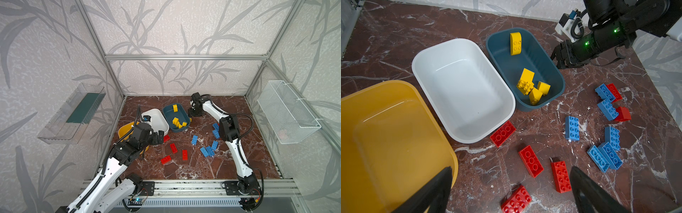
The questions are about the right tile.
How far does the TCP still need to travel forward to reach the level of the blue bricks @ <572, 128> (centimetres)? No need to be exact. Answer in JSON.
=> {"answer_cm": 22}
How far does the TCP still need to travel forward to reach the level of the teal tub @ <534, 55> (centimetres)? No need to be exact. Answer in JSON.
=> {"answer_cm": 37}
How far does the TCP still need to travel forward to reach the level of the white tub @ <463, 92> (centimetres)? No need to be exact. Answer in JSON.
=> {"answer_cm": 26}
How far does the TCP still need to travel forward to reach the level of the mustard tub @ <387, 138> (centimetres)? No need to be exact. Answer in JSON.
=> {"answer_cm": 15}
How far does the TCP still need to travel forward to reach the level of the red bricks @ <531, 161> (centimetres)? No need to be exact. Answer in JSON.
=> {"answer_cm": 15}
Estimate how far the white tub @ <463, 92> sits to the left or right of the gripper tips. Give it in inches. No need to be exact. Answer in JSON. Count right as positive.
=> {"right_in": -5}
